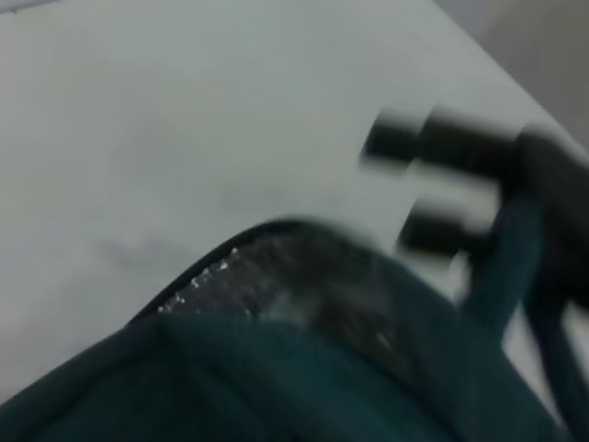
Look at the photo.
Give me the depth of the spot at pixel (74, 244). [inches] 17.7 inches or so.
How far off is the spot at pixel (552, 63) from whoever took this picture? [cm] Roughly 156.3 centimetres from the viewpoint.
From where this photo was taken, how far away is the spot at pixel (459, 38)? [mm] 784 millimetres or so.
